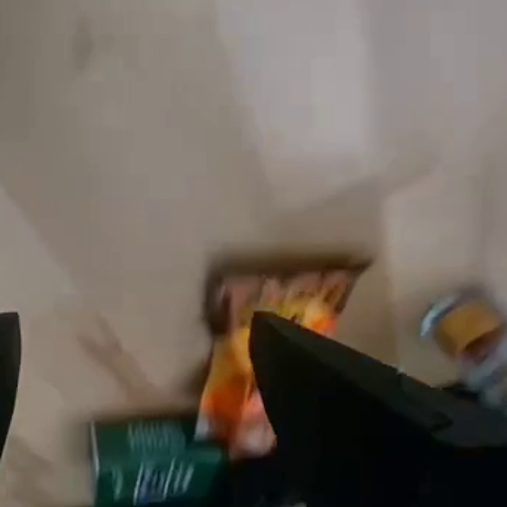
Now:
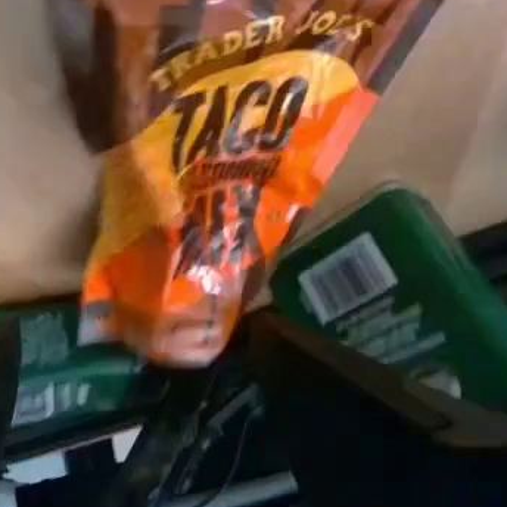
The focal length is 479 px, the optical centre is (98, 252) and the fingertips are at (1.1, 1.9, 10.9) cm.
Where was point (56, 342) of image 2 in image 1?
[181, 439]
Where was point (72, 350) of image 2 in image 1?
[188, 445]
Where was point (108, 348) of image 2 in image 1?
[210, 447]
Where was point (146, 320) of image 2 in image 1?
[232, 430]
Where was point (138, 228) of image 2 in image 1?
[231, 374]
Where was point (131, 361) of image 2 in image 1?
[222, 453]
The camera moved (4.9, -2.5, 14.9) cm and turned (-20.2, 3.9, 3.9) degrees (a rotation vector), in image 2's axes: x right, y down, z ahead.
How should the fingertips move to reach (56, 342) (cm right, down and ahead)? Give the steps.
Same point in image 1: (181, 439)
Lens distortion: small
Without the rotation = (181, 439) rotated by (20.2, -3.9, -3.9) degrees = (149, 256)
Disparity in x = 149 − 56 = 93 px
Pixels from centre = 149 − 98 = 51 px
Depth = (focal length × move right − pixels from centre × move ahead) / disparity = (479 × 4.9 − 51 × 14.9) / 93 = (2347.1 − 759.9) / 93 = 1587.2 / 93 = 17.1 cm
Right of the camera = (x − centre x) × depth / focal length = (56 − 98) × 17.1 / 479 = -1.5 cm
Down from the camera = (y − centre y) × depth / focal length = (342 − 252) × 17.1 / 479 = 3.2 cm
Offset = (right, down, depth) − fingertips = (-1.5, 3.2, 17.1) − (1.1, 1.9, 10.9) = (-2.6, 1.3, 6.2) cm
Would closing now pinch that exact spot? no
